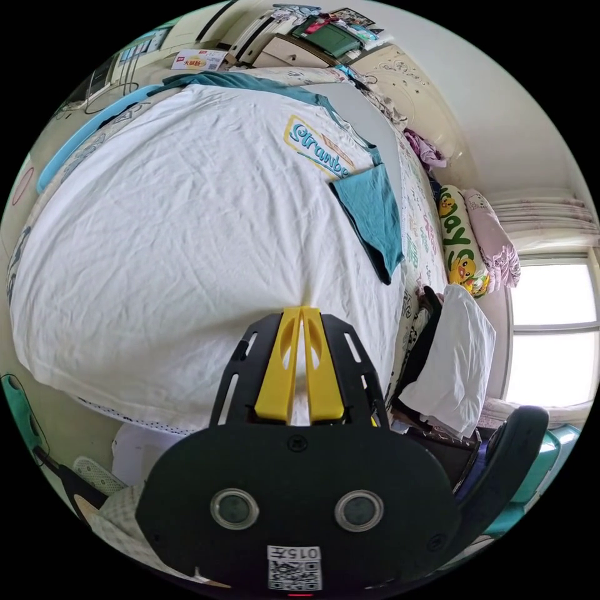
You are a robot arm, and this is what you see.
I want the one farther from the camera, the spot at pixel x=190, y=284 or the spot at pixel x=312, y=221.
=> The spot at pixel x=312, y=221
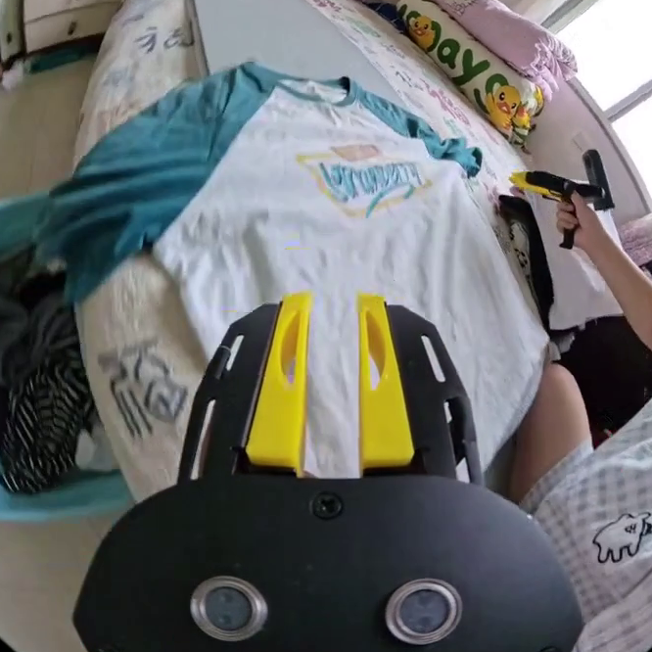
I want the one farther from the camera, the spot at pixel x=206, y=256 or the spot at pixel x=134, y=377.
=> The spot at pixel x=206, y=256
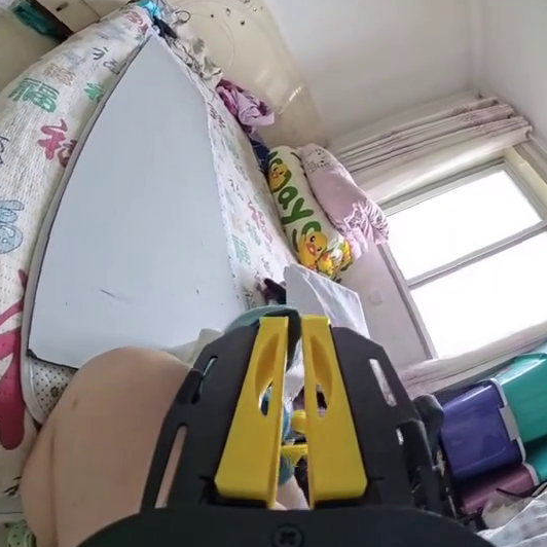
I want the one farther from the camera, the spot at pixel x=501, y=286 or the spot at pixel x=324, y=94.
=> The spot at pixel x=324, y=94
